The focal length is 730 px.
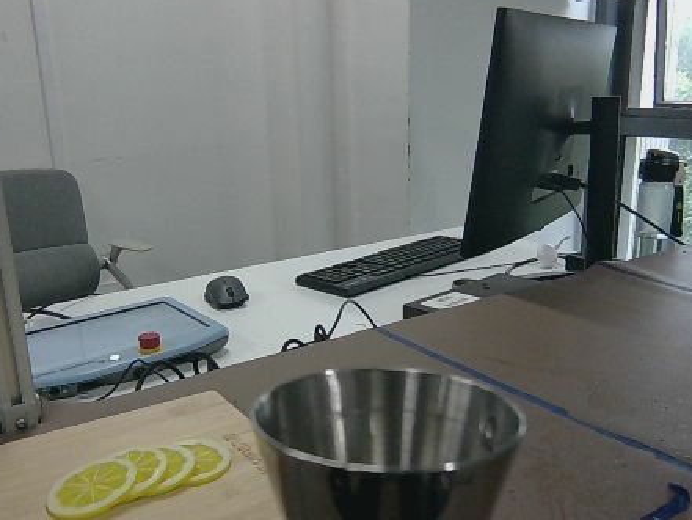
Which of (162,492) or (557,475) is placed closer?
(162,492)

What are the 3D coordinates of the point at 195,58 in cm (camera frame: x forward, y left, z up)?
(264.6, 54.1, 72.0)

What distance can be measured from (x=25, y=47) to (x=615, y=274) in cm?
201.1

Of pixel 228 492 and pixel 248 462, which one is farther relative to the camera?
pixel 248 462

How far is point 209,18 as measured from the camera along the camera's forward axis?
104.28 inches

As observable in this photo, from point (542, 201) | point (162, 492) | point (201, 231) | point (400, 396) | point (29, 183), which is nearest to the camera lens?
point (400, 396)

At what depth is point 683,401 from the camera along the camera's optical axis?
631 millimetres

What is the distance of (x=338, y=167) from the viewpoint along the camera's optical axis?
2.661 meters

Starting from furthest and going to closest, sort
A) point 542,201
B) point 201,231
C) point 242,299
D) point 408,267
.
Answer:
point 201,231
point 408,267
point 242,299
point 542,201

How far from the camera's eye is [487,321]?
83.9cm

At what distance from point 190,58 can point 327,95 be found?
1.655 feet

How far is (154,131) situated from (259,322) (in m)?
1.638

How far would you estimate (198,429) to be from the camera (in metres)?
0.558

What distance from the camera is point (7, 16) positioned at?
7.422 ft

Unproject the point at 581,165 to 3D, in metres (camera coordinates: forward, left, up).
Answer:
(1.282, -0.406, 0.162)

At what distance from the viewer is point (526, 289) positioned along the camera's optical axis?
3.148ft

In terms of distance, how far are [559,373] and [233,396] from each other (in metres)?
0.309

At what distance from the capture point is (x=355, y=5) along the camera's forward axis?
8.088 ft

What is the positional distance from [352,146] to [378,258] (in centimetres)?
119.4

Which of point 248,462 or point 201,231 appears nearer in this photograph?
point 248,462

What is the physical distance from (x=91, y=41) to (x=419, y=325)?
6.582 ft

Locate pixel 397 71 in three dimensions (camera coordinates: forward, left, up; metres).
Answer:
(2.377, -0.165, 0.602)

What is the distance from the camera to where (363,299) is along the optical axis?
4.195 ft
